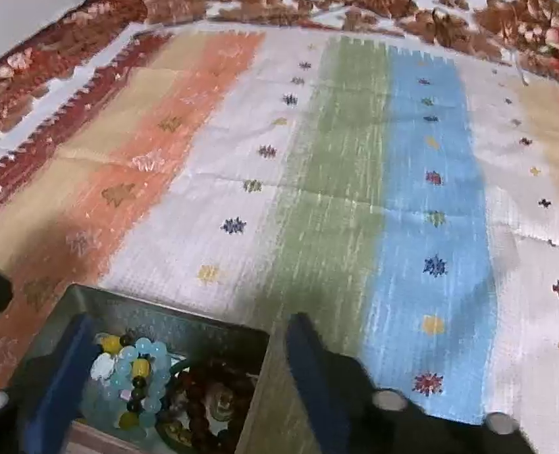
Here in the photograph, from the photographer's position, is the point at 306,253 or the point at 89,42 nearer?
the point at 306,253

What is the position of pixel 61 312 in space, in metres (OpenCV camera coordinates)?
(-0.141, 0.058, 0.234)

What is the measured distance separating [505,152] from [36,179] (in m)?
0.590

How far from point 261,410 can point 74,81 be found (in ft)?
2.016

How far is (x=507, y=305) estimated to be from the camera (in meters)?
0.311

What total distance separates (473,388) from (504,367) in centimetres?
3.7

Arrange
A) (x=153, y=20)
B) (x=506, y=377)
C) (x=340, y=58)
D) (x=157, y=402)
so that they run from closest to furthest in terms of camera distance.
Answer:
(x=157, y=402), (x=506, y=377), (x=340, y=58), (x=153, y=20)

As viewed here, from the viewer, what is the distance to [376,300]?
0.321m

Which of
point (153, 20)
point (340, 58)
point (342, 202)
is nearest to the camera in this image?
point (342, 202)

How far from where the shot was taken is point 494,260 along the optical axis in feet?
1.132

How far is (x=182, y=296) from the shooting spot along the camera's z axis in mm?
323

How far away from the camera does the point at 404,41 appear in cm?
67.0

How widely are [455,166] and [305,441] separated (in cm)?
33.7

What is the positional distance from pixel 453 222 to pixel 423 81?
0.293 m

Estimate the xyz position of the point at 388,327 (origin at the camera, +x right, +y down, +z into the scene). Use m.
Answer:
(0.087, 0.077, 0.304)

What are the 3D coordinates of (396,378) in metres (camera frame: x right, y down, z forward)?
(0.090, 0.108, 0.273)

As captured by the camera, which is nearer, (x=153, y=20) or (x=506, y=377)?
(x=506, y=377)

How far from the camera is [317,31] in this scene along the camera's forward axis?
691mm

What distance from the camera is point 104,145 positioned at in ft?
1.545

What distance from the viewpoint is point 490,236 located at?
363mm

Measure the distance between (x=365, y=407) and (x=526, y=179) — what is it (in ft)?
1.481

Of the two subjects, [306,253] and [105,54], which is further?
[105,54]

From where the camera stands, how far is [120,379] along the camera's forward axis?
0.848ft
